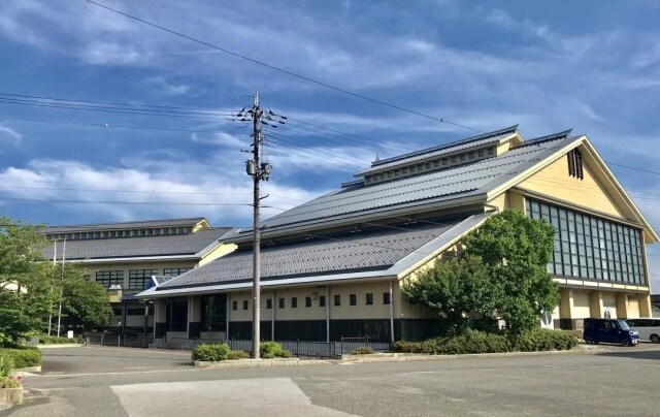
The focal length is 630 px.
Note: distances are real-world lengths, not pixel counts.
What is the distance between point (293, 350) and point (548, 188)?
20.4 m

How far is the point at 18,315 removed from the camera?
2295cm

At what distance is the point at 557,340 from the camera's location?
103ft

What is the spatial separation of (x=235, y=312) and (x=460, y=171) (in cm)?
1816

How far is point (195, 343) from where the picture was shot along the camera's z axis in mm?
40375

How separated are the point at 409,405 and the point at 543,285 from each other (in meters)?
21.2

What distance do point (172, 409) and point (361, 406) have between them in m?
3.63

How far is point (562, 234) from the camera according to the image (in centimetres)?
4131

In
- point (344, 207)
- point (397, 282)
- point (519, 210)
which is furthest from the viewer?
point (344, 207)

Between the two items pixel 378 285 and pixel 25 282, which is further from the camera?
pixel 378 285

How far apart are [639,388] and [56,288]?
31836mm

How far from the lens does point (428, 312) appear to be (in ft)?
102

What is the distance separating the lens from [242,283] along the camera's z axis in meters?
38.8

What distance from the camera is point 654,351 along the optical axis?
31.5 meters

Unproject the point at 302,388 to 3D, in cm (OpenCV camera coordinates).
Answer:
(-67, 441, 1548)

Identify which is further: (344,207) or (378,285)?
(344,207)

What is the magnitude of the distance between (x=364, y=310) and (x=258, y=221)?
7643mm

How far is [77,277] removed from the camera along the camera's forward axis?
2233 inches

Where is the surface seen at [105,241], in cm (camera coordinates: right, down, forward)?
(-2702, 391, 7600)

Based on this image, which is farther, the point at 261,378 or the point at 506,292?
the point at 506,292

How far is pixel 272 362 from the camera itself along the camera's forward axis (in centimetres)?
2448

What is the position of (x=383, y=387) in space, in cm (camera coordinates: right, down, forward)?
(130, 437, 1541)

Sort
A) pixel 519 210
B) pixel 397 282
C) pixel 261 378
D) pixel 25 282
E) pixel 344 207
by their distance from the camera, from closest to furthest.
pixel 261 378, pixel 25 282, pixel 397 282, pixel 519 210, pixel 344 207
